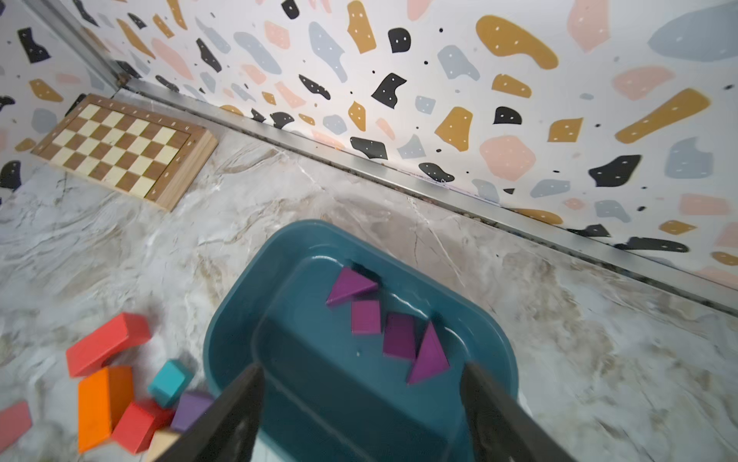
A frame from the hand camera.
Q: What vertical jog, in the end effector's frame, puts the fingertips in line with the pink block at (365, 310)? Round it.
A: 0.09 meters down
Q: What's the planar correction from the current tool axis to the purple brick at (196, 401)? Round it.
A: 0.16 meters left; 0.16 meters down
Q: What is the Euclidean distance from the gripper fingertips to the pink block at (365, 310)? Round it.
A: approx. 0.16 meters
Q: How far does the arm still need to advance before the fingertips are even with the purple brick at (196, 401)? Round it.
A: approx. 0.09 meters
